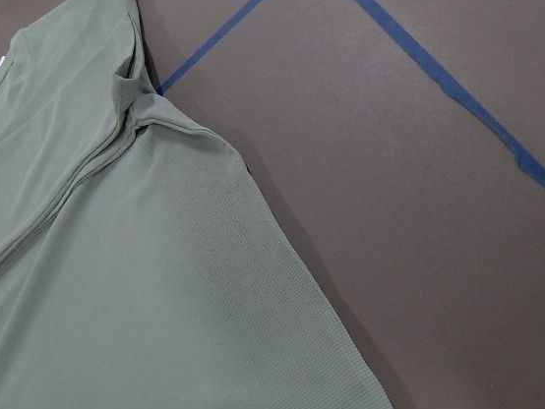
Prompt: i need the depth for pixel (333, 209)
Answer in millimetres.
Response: around 303 mm

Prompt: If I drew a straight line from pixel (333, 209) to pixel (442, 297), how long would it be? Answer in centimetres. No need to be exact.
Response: around 9 cm

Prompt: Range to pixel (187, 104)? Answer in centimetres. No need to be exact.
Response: around 40 cm

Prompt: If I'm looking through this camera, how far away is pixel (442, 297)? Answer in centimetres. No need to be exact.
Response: around 25 cm

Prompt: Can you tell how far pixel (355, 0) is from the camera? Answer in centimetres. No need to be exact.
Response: around 34 cm

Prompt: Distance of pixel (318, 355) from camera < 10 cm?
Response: no

